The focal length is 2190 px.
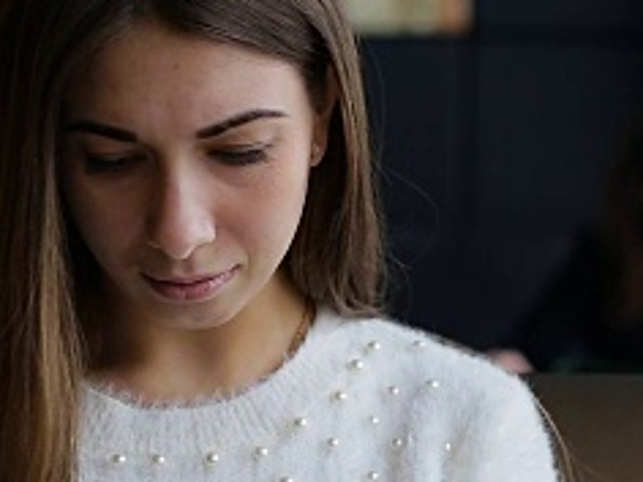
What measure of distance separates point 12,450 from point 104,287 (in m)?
0.17

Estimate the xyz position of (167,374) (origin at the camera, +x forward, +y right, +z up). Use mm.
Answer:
(1488, -105, -91)

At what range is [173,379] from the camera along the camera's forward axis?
4.88ft

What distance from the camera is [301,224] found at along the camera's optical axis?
150 cm

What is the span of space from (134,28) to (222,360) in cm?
27

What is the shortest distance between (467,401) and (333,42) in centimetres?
26

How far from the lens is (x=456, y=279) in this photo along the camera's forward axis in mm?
4786

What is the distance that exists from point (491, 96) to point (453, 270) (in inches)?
16.5

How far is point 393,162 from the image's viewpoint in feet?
16.0

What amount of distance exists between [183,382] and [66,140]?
214mm

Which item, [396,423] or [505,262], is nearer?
[396,423]

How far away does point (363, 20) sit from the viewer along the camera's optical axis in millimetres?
4925

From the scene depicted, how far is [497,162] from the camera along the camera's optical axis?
494 cm

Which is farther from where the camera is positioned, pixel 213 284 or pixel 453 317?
pixel 453 317

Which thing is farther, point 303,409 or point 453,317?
point 453,317

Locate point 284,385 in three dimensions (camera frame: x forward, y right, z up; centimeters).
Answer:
(148, -2, -10)

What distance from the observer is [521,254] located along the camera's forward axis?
15.1ft

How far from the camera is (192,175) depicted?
133cm

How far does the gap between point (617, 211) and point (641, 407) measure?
2152 mm

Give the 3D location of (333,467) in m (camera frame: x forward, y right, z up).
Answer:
(1.46, 0.01, -0.15)

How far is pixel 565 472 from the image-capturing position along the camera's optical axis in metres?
1.49
